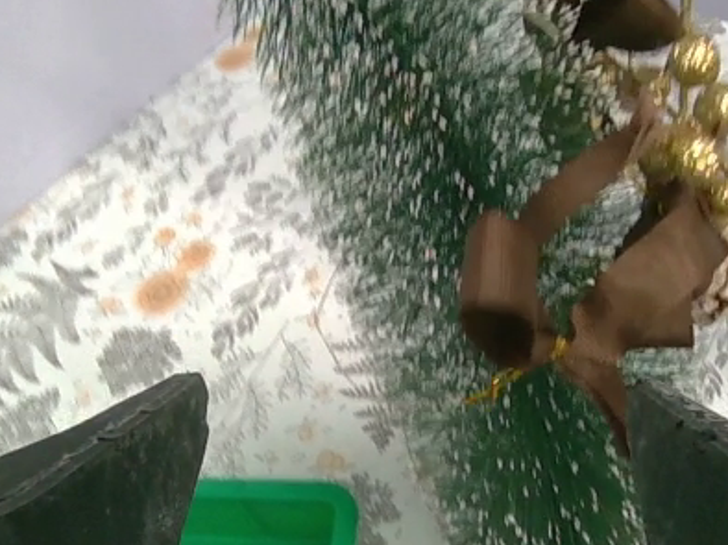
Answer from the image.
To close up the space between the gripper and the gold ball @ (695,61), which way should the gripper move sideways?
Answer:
right
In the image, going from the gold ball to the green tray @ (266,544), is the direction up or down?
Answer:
down
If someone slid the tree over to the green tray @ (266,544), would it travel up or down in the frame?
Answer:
down
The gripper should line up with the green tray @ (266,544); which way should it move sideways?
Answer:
left
